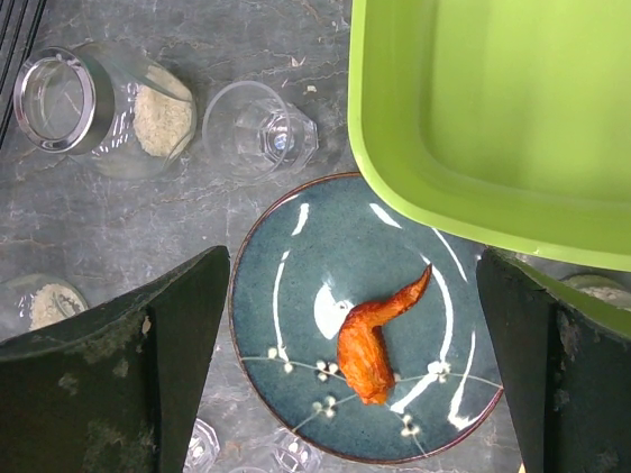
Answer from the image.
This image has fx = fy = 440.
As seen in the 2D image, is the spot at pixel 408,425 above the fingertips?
No

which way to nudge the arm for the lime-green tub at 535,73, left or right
Right

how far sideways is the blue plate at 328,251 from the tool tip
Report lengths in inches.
Left 0.7in

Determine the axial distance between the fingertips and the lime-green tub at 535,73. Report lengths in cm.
About 17.2cm

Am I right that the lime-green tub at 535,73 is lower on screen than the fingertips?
No

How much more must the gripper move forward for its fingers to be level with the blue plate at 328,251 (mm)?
About 105mm

